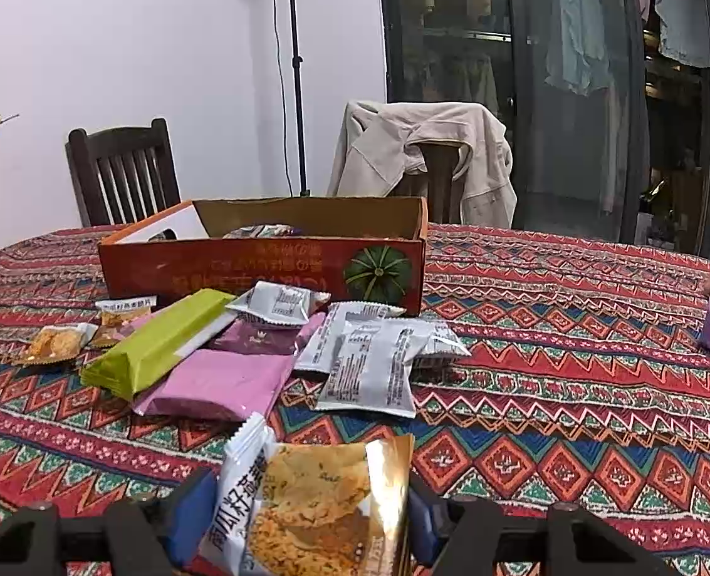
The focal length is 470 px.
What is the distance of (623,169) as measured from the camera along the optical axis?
6.279ft

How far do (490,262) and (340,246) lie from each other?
0.803ft

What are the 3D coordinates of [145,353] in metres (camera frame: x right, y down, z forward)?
(-0.130, 0.038, 0.266)

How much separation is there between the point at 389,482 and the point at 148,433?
0.194 meters

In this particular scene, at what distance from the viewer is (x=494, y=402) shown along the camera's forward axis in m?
0.280

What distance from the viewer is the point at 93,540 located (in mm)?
70

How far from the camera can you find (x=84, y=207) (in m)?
0.974

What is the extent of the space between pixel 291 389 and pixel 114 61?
1156 mm

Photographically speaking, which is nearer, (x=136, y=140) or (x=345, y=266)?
(x=345, y=266)

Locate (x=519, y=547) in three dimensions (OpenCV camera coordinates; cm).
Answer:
(3.6, 5.2, 8.1)

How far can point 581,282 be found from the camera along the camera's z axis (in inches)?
19.56

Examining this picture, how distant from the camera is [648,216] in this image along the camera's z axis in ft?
10.061

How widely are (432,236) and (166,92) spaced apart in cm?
106.9

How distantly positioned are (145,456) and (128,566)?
7.70 inches

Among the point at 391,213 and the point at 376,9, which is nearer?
the point at 391,213

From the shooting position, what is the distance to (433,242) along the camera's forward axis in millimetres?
632

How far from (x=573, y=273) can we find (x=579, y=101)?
184.1 cm

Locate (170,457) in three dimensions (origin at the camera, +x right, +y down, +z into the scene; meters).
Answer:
(-0.101, 0.091, 0.228)

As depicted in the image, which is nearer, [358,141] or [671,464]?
[671,464]

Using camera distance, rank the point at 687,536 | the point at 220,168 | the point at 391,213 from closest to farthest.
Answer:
1. the point at 687,536
2. the point at 391,213
3. the point at 220,168

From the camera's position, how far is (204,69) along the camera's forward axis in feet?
4.877

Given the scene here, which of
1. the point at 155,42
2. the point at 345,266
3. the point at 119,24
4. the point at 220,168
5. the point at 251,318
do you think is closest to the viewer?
the point at 251,318

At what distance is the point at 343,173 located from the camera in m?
1.353
